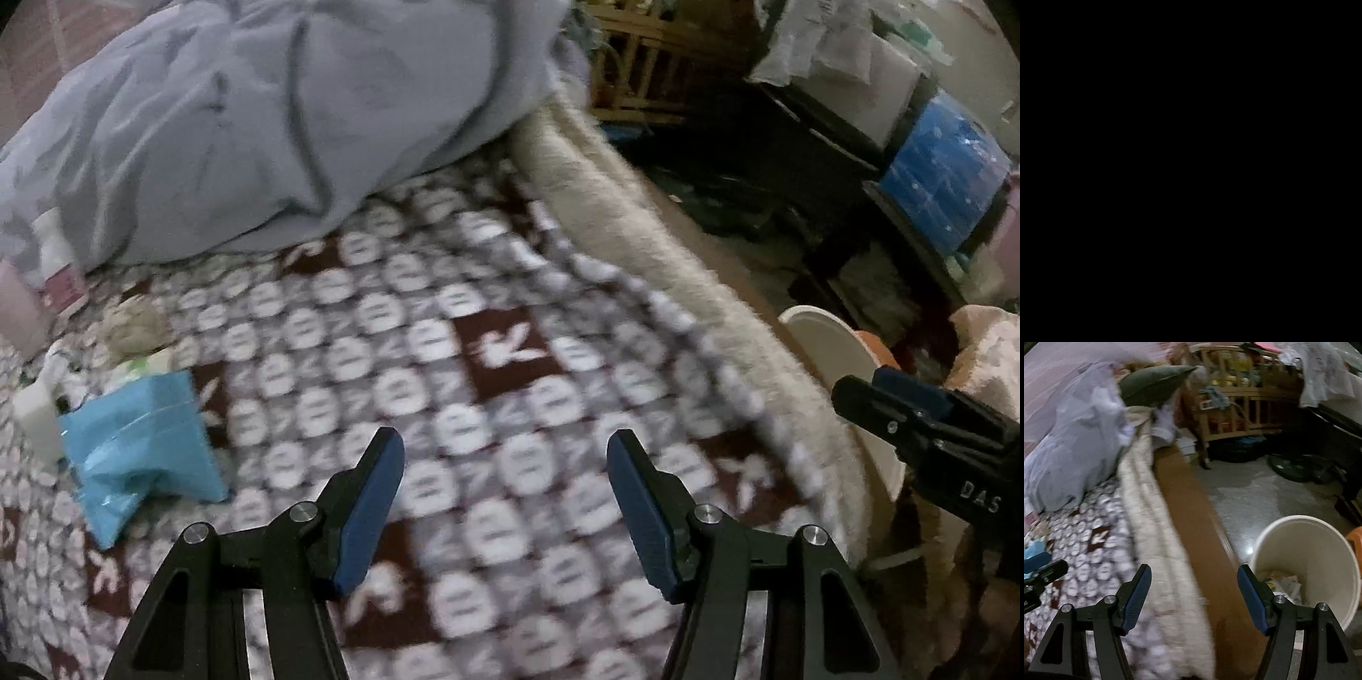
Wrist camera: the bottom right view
[request] Camera-to-wooden crib at [1243, 402] range?
[a] 30 inches
[b] 17 inches
[reply] [a] 30 inches
[request] what's the gap in depth from the surface at [1139, 576] to the white trash bucket at [1318, 545]
[a] 8 inches
[b] 17 inches
[reply] [a] 8 inches
[request] depth from camera for the surface at [1230, 561]
[a] 1 inch
[b] 7 inches
[c] 3 inches
[d] 15 inches
[reply] [b] 7 inches
[request] I'd like the distance from the camera to the surface at [1121, 524].
[a] 4 inches
[b] 8 inches
[c] 1 inch
[d] 3 inches
[reply] [b] 8 inches
[request] Could you check which is nearer to the camera, the surface at [1281, 533] or the floor at [1256, 498]?
[a] the floor at [1256, 498]
[b] the surface at [1281, 533]
[reply] [b] the surface at [1281, 533]
[request] Which has the larger distance to the camera, the surface at [1303, 557] or the surface at [1140, 576]?
[a] the surface at [1303, 557]
[b] the surface at [1140, 576]
[reply] [a] the surface at [1303, 557]
